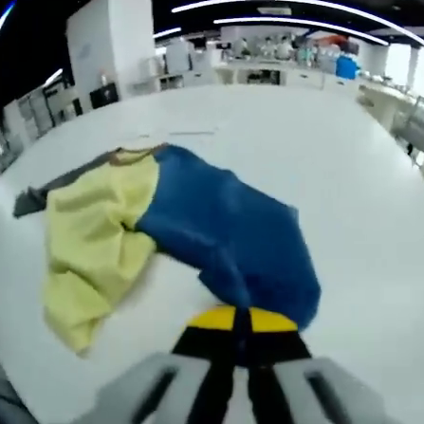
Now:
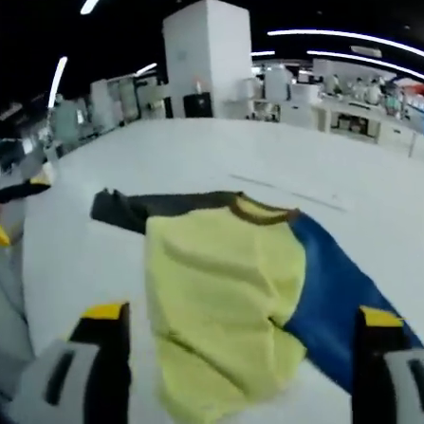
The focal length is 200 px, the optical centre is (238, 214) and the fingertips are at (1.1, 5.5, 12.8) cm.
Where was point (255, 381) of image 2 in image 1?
[107, 279]
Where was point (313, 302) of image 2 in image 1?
[164, 201]
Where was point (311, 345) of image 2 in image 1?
[162, 238]
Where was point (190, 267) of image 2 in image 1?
[71, 211]
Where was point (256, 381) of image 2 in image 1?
[108, 278]
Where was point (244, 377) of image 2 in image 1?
[97, 276]
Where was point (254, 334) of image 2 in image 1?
[107, 238]
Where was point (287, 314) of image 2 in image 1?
[137, 216]
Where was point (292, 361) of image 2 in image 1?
[143, 256]
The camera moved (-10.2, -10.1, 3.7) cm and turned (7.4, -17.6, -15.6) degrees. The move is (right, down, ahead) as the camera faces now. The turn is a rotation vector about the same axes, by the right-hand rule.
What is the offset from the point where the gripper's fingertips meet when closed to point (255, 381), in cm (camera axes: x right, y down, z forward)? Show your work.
In image 1: (107, 279)
Lens distortion: too large to triangulate
Depth ≈ 13.4 cm
Right of the camera ≈ 1.6 cm
Down from the camera ≈ 15.2 cm
From the fingertips = (right, down, depth) - fingertips = (1.6, 15.2, 13.4) - (1.1, 5.5, 12.8) = (0.5, 9.7, 0.6) cm
Would the fingertips close on that exact spot? no
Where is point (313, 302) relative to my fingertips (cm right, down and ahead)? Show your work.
In image 1: (164, 201)
Lens distortion: too large to triangulate
Depth ≈ 21.0 cm
Right of the camera ≈ 9.0 cm
Down from the camera ≈ 10.4 cm
From the fingertips = (right, down, depth) - fingertips = (9.0, 10.4, 21.0) - (1.1, 5.5, 12.8) = (7.9, 4.9, 8.2) cm
Would the fingertips close on that exact spot? no
